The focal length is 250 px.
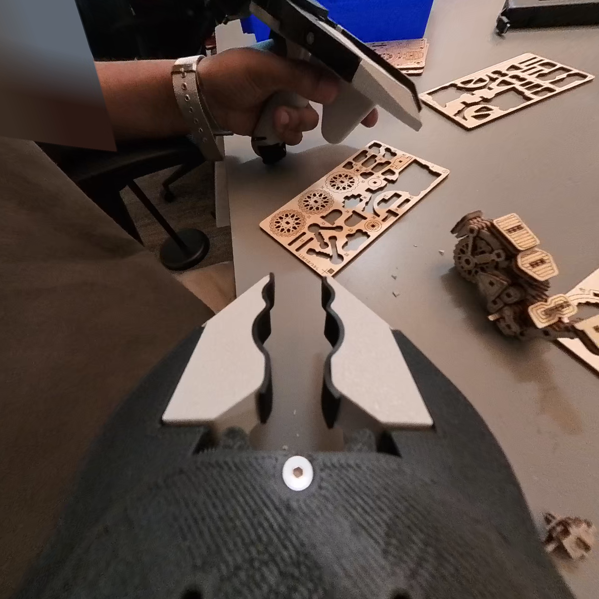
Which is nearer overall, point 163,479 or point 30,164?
point 163,479

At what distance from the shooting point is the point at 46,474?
0.12 meters

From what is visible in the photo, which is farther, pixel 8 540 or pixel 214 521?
pixel 8 540

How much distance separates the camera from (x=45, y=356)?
140 millimetres

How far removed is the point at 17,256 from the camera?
14.5cm

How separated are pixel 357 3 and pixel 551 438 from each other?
54.4cm

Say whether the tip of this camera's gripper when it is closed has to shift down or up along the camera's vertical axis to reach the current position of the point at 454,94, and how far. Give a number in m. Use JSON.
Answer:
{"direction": "up", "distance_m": 0.233}

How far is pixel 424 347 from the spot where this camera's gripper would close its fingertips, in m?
0.10

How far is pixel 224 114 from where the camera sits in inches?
9.29

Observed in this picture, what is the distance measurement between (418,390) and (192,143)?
31.7 centimetres

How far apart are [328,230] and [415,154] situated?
135 mm

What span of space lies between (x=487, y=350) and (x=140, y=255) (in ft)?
0.93

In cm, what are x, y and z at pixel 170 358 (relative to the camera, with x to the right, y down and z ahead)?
(-4.1, 1.9, 8.1)

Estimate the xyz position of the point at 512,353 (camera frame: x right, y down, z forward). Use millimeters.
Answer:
(133, 33, 157)

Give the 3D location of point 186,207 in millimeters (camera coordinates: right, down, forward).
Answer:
(-626, -509, 1391)

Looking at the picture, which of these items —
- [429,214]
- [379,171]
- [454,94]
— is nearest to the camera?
[429,214]

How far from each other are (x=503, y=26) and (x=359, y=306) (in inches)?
20.80

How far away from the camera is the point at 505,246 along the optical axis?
0.483 feet

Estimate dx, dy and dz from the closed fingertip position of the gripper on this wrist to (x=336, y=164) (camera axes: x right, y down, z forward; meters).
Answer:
(0.040, -0.129, 0.115)

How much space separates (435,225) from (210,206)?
1375 millimetres

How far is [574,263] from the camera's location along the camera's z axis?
0.18 metres

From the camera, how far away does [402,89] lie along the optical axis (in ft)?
0.61

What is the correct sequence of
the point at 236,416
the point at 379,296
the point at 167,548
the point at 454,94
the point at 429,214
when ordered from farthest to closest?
1. the point at 454,94
2. the point at 429,214
3. the point at 379,296
4. the point at 236,416
5. the point at 167,548

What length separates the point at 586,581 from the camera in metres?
0.11

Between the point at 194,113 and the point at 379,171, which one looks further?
the point at 379,171

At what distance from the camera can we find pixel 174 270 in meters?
1.18

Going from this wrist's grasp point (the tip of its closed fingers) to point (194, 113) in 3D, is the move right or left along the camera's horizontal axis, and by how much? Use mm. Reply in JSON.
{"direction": "left", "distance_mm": 94}
